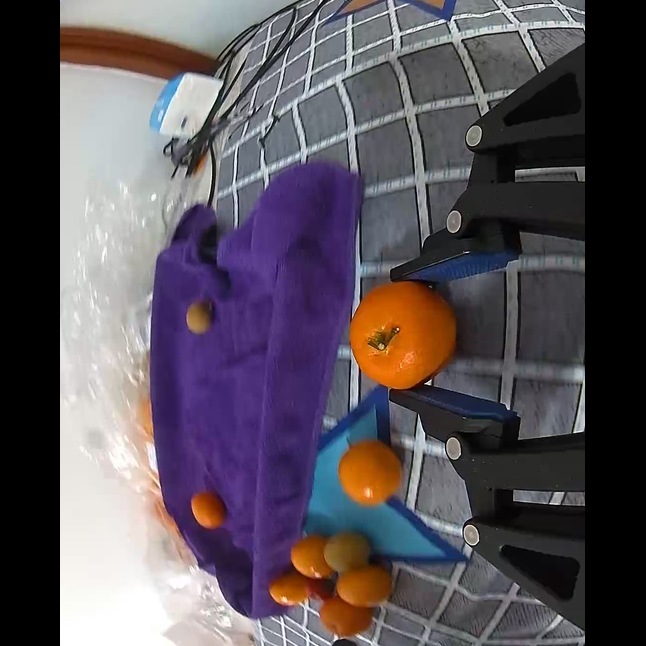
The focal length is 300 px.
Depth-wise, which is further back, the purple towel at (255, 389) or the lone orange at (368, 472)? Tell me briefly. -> That's the purple towel.
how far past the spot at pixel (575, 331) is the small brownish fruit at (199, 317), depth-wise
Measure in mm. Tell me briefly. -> The gap is 146 mm.
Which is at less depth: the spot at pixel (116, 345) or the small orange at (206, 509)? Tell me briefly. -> Going with the small orange at (206, 509).
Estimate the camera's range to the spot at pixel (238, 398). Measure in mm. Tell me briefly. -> Maybe 215 mm.
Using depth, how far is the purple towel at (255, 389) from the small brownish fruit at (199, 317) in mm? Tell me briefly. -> I get 79 mm.
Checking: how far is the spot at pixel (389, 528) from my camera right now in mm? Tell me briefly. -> 135 mm.
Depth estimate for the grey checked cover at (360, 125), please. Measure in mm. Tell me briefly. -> I'd estimate 141 mm.
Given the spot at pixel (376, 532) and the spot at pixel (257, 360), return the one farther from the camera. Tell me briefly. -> The spot at pixel (257, 360) is farther.
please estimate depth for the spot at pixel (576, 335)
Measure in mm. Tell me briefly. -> Estimated at 81 mm.
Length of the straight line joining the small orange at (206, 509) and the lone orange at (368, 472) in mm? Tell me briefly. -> approx 207 mm
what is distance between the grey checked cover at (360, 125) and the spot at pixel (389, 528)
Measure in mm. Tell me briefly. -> About 230 mm apart.
